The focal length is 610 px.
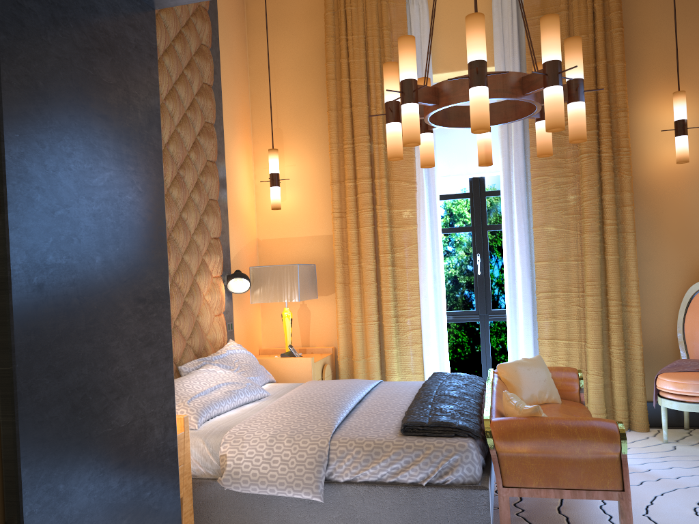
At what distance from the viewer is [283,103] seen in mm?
5518

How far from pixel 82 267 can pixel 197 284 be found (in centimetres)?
294

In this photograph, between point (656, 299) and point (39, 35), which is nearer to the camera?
point (39, 35)

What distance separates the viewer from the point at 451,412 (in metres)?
3.08

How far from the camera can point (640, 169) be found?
4803 millimetres

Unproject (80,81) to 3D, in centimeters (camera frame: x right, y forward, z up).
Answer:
(-62, 140, 45)

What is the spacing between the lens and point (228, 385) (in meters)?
3.75

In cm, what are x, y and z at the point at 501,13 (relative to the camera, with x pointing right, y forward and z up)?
(124, 495, 214)

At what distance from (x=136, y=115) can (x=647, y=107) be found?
441cm

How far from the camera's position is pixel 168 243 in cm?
394

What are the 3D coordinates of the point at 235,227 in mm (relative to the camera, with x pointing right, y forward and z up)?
(-972, 5144, 401)

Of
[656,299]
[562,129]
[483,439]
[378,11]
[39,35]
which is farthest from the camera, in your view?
[378,11]

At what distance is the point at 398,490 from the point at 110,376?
174 centimetres

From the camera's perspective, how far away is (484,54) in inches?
108

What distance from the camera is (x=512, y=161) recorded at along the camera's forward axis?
4944mm

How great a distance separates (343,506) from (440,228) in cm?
282

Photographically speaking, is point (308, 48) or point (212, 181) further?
point (308, 48)

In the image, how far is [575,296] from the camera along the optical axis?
480 cm

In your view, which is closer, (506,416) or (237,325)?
(506,416)

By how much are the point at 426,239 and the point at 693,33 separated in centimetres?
259

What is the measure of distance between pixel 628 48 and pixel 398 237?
236cm

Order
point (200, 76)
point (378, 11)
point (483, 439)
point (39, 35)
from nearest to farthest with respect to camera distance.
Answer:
point (39, 35), point (483, 439), point (200, 76), point (378, 11)

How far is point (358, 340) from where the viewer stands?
5.15m
